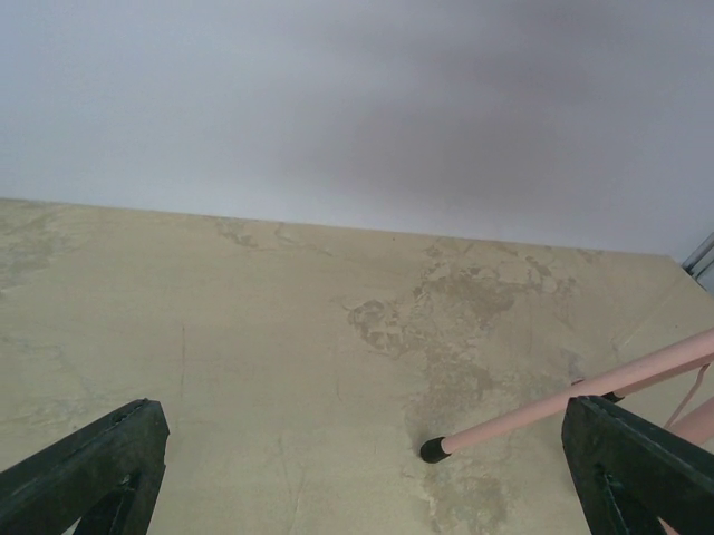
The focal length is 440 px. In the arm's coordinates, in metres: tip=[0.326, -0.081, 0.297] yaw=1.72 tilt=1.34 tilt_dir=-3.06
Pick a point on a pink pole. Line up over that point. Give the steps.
Pink pole: pixel (630, 376)
Where the gripper would land: below the picture
Error right in the picture ~ 0.196 m
Error up in the picture ~ 0.115 m
Picture right, in the arm's axes = (cos(yaw), sin(yaw)) = (cos(1.72), sin(1.72)) = (-0.149, 0.989)
Picture up, in the arm's axes = (-sin(yaw), cos(yaw)) = (-0.989, -0.149)
Move = error right * picture right + error up * picture up = 0.196 * (-0.149, 0.989) + 0.115 * (-0.989, -0.149) = (-0.143, 0.177) m
New position = tip + move = (0.326, -0.081) + (-0.143, 0.177) = (0.183, 0.096) m
Distance to move = sqrt((-0.143)**2 + 0.177**2) = 0.228 m
Lined up before moving (within 0.02 m)? 0.228 >= 0.02, so no
